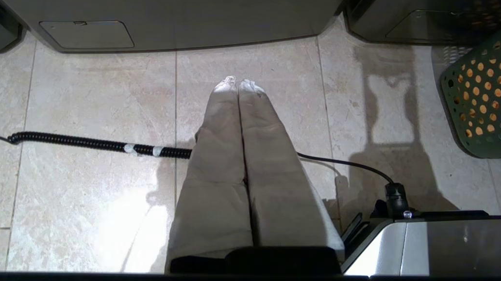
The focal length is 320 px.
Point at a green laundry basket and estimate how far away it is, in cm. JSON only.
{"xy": [480, 78], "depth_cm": 57.8}
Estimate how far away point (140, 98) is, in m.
0.702
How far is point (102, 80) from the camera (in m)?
0.712
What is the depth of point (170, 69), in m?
0.720
